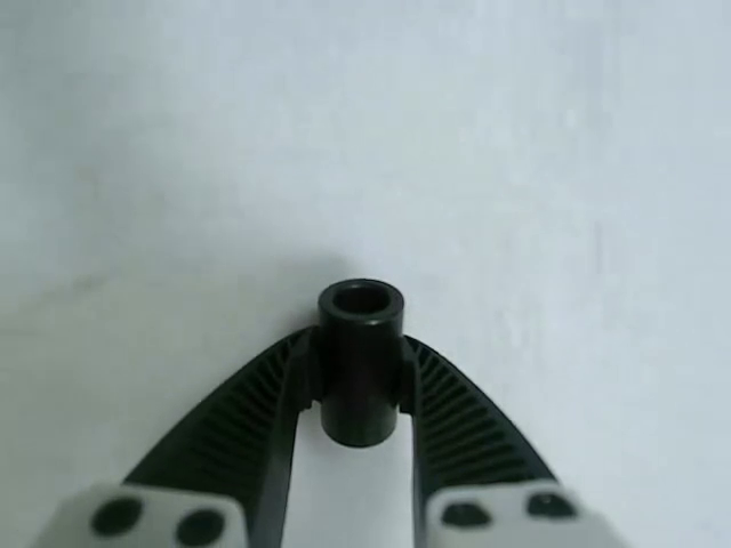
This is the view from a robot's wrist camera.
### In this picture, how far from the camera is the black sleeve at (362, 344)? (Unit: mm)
111 mm

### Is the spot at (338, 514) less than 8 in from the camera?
yes

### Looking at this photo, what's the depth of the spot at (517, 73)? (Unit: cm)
12.2 cm

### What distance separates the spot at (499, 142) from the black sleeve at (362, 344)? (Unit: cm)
5.8 cm

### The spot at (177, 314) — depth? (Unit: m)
0.126 m

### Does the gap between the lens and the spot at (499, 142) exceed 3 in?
yes

